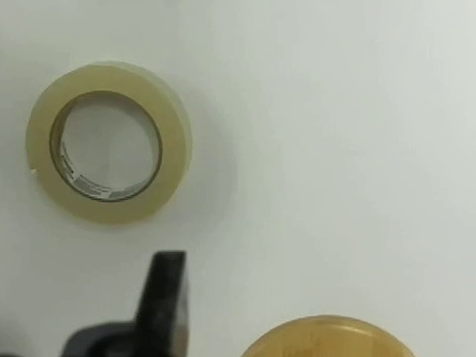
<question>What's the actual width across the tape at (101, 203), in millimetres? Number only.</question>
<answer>119</answer>
